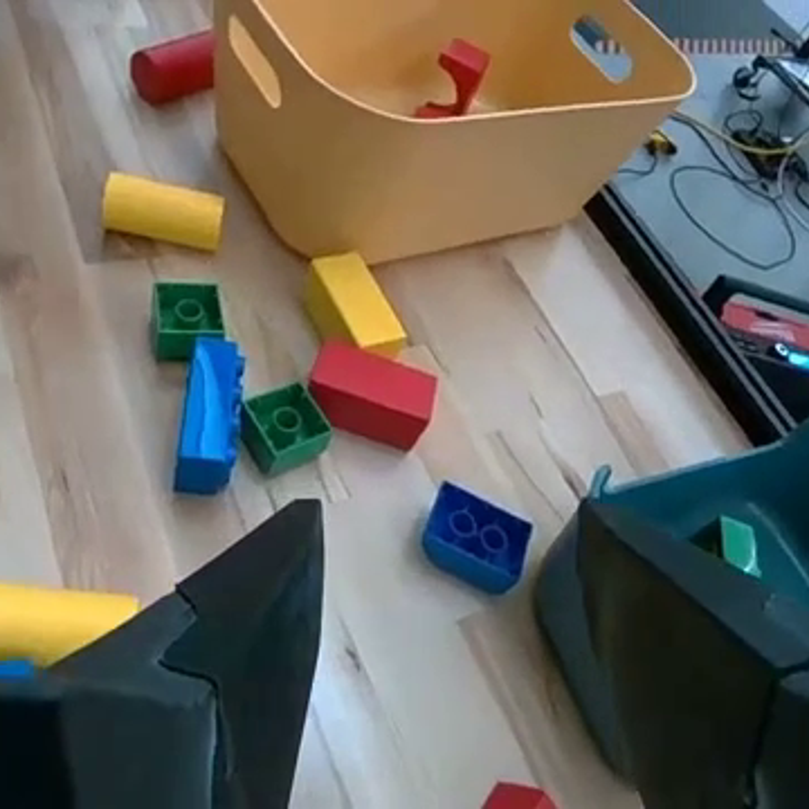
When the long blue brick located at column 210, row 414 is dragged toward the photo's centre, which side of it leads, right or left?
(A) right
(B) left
A
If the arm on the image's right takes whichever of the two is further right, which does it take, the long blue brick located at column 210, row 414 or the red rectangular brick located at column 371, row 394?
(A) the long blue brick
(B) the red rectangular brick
B
